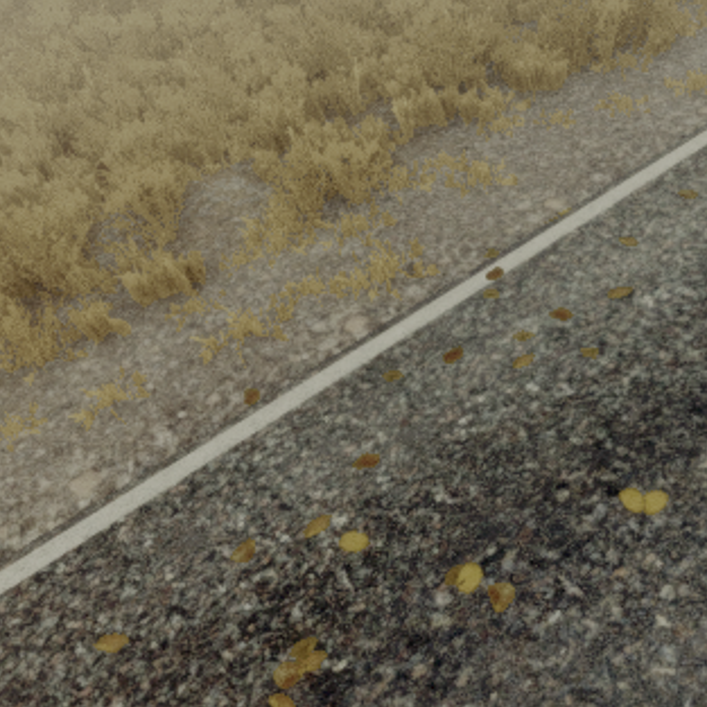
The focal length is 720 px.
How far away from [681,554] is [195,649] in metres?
2.32

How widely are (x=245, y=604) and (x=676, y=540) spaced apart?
2105 millimetres

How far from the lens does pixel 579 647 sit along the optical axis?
300 centimetres

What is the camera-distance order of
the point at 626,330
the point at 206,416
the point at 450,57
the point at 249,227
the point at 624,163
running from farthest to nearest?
the point at 450,57 > the point at 249,227 > the point at 624,163 > the point at 206,416 > the point at 626,330

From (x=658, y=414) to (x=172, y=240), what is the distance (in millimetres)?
4457

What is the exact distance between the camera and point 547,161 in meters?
6.28

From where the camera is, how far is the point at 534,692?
2925 mm

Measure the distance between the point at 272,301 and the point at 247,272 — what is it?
21.3 inches

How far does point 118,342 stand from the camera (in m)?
5.73

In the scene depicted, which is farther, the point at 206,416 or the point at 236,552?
the point at 206,416

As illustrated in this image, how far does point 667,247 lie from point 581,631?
9.51ft

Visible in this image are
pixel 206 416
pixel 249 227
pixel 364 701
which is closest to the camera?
pixel 364 701

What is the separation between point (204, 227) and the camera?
6.66 metres

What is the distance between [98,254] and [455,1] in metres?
5.59

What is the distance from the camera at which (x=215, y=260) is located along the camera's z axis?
624 centimetres

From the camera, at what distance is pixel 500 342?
453 cm

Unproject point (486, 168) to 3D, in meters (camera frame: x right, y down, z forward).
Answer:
(1.17, -1.59, 6.12)

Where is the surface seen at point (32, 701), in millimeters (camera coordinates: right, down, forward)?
(-1436, 1599, 3566)

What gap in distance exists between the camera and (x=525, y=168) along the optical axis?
247 inches

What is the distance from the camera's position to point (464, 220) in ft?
19.4

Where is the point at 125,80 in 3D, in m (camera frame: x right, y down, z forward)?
(-2.66, -3.28, 9.29)

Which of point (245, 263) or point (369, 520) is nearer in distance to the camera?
point (369, 520)

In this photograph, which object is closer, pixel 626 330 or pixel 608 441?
pixel 608 441
